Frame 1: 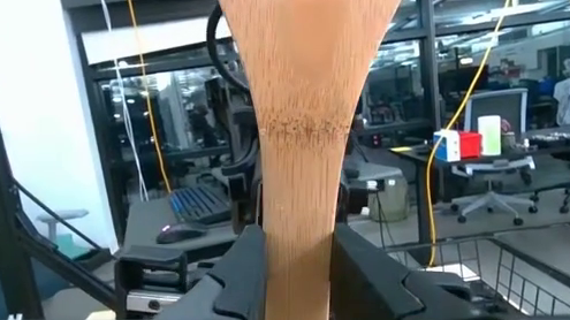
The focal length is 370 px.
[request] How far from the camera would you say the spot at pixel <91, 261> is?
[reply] 3.15 metres, roughly.
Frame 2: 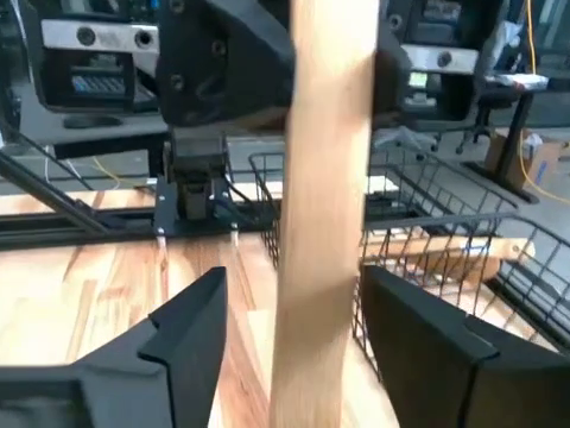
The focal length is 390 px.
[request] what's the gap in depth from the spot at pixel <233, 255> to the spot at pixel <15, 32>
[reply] That's about 2.44 metres.
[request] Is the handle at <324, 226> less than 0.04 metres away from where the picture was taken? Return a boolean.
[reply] False
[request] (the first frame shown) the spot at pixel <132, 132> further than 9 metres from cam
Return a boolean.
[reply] False
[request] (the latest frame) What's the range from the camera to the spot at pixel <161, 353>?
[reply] 0.06 metres from the camera.
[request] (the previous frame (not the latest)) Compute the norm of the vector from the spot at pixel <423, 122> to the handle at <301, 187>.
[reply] ~3.77 metres
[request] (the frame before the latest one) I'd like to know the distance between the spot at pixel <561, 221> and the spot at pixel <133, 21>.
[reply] My estimate is 4.03 metres.
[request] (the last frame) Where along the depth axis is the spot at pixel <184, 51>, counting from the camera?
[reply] It's roughly 0.12 metres from the lens.
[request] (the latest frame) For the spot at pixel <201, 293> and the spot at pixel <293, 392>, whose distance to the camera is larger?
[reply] The more distant is the spot at pixel <293, 392>.
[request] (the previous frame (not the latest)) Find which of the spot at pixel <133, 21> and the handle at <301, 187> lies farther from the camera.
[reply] The spot at pixel <133, 21>, it's more distant.
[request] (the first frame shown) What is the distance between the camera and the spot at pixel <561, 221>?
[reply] 3.14 metres from the camera.
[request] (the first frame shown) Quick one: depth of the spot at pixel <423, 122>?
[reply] Roughly 3.61 metres from the viewpoint.
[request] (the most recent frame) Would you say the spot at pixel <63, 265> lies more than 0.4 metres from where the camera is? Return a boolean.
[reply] True
